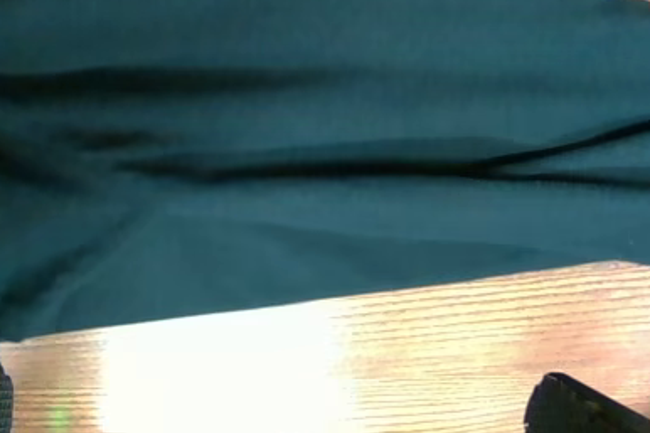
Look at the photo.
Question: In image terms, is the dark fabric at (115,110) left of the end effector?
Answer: yes

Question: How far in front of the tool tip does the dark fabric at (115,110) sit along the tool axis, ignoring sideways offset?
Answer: roughly 5.5 inches

